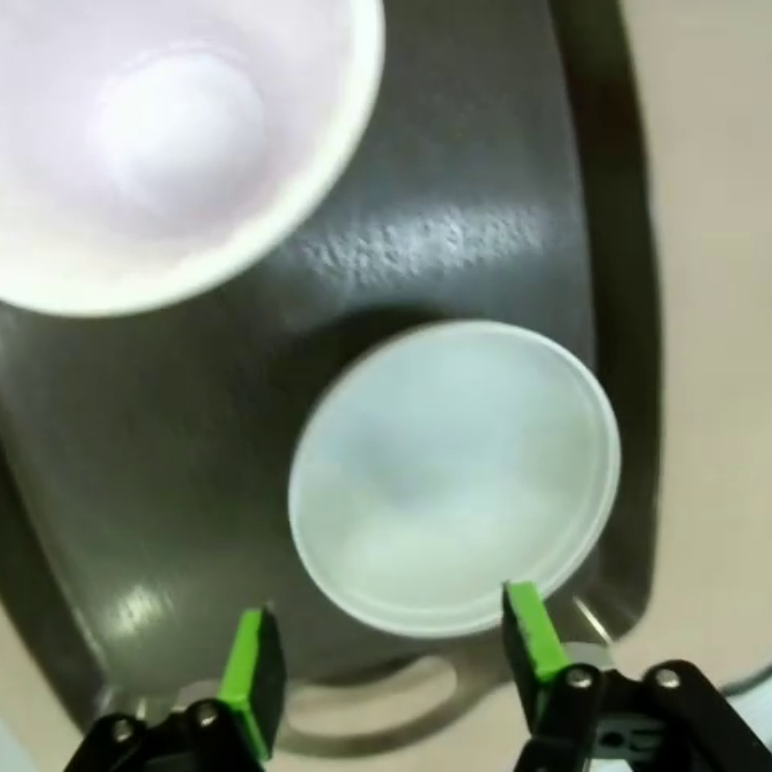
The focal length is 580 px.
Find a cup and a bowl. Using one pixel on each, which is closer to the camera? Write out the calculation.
Cup: pixel (127, 135), depth ≈ 17.8 cm
Bowl: pixel (455, 473), depth ≈ 23.3 cm
Comparison: 17.8 < 23.3
Closer to the camera: cup
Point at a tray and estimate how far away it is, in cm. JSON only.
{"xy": [176, 484], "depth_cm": 22.0}
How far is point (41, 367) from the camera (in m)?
0.197
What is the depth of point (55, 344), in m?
0.196
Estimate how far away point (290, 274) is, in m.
0.205
